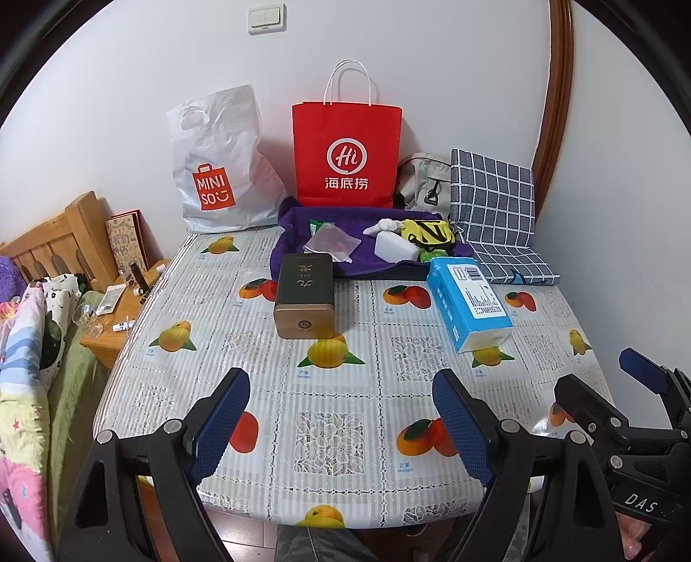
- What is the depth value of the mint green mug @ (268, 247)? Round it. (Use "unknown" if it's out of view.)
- unknown
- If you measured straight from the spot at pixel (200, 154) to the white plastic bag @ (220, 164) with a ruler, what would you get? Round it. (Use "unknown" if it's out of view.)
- 5 centimeters
